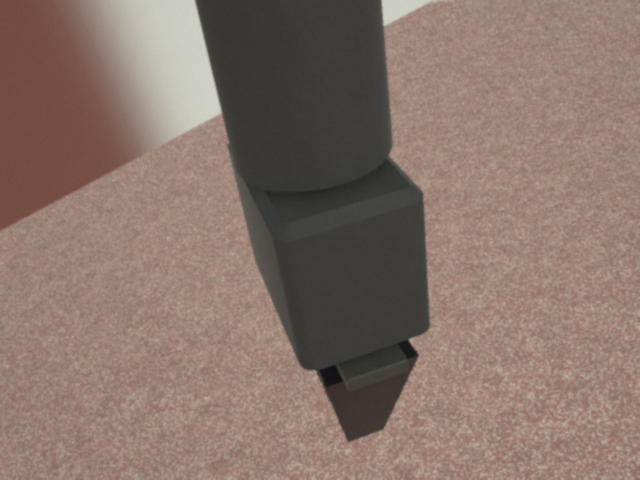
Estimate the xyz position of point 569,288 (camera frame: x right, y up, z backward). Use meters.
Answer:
(0.715, -0.139, -1.893)

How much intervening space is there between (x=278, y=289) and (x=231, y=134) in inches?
2.09

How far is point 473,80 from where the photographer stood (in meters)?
3.562

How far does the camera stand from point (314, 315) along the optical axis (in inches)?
8.18

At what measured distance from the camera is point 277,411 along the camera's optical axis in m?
1.793

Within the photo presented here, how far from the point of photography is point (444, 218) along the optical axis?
241.6cm

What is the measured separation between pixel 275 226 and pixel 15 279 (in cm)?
313.2

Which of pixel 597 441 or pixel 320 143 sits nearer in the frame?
pixel 320 143

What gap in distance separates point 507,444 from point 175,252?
5.596 ft

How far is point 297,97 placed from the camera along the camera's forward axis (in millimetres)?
181

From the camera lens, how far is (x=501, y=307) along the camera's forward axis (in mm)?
1904

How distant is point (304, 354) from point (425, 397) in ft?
5.047

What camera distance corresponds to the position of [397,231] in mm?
200

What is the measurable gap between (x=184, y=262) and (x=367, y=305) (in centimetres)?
254.0

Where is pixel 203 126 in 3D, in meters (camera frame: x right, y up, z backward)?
(-0.742, 0.723, -4.208)

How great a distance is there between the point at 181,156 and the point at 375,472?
2.681m

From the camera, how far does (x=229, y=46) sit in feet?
0.584

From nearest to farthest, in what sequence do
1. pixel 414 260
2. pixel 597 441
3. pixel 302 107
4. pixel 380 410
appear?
1. pixel 302 107
2. pixel 414 260
3. pixel 380 410
4. pixel 597 441

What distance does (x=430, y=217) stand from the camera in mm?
2450

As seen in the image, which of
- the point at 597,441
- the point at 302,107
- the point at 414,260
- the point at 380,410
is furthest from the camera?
the point at 597,441

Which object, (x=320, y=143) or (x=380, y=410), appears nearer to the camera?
(x=320, y=143)

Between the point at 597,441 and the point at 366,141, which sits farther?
the point at 597,441

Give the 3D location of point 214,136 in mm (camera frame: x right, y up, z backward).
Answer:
(-634, 622, -3973)
